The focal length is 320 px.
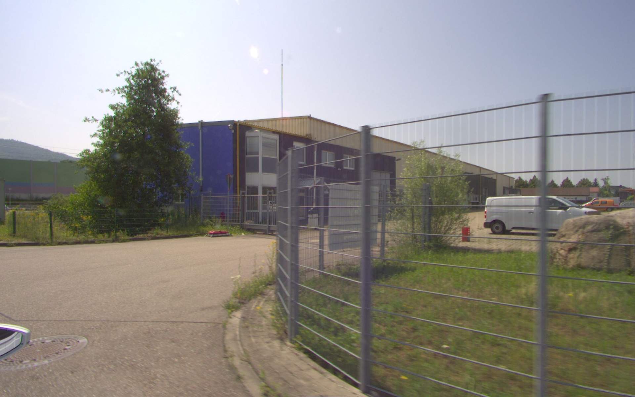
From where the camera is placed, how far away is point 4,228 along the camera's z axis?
16.0 m

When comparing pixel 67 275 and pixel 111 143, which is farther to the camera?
pixel 111 143

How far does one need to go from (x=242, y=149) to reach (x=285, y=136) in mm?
4193

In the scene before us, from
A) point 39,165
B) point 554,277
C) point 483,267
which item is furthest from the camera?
point 39,165

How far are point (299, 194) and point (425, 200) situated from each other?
7.90 m

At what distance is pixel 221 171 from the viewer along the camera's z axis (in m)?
21.9

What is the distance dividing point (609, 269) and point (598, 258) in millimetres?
260

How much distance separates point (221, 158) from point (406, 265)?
16.6 metres

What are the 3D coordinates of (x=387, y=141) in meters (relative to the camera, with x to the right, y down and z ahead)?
(7.92, -6.95, 36.92)

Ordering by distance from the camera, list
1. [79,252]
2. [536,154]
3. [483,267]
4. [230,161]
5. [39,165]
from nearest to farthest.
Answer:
1. [536,154]
2. [483,267]
3. [79,252]
4. [230,161]
5. [39,165]

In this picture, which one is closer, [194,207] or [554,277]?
[554,277]

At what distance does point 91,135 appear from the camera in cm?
1809

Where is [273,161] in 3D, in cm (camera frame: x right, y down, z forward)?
(-308, -284, 2255)

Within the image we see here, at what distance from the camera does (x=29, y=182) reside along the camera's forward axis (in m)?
46.8

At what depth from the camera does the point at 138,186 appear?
18723 mm

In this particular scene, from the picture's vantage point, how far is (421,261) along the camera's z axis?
867 centimetres

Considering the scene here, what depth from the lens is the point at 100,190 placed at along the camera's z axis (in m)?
17.7

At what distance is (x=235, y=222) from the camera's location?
1916cm

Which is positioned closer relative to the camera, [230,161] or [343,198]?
[343,198]

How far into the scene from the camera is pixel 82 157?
18338mm

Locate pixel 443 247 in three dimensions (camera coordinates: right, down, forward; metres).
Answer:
(4.27, 1.41, 11.03)

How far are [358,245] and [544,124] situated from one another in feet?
20.8

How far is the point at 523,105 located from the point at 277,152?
21.4 m
